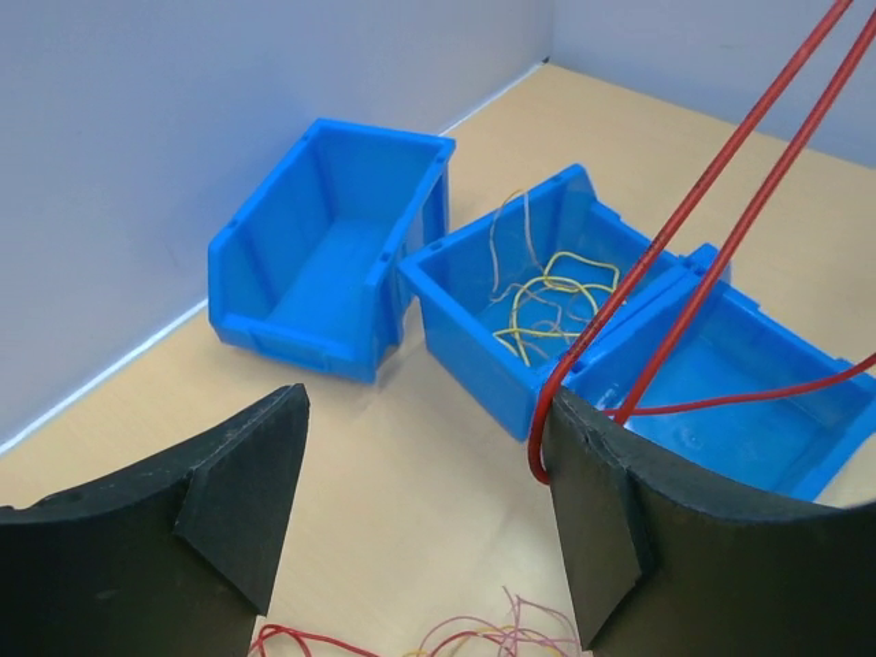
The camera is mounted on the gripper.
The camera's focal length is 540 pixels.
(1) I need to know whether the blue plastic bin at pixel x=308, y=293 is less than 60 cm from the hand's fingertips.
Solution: Yep.
